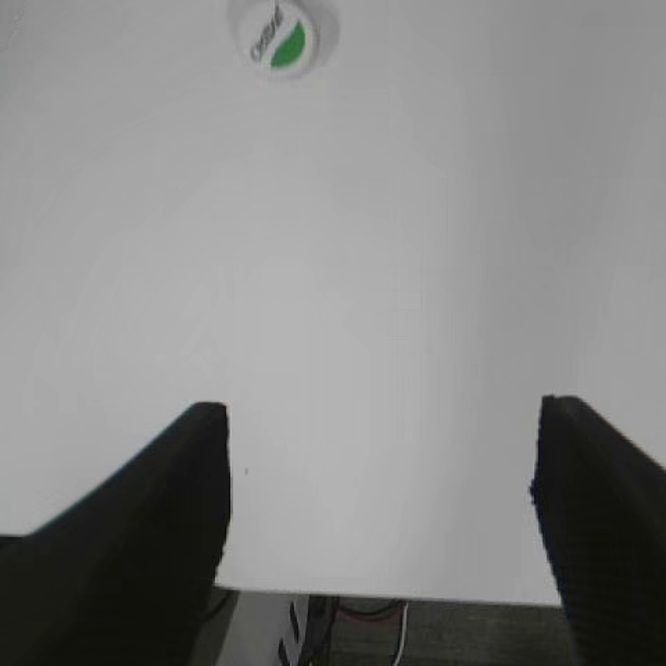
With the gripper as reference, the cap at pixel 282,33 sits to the left.
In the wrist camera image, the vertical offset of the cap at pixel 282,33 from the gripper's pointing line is 0.059 meters up.
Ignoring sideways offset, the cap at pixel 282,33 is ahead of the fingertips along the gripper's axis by 0.212 meters.
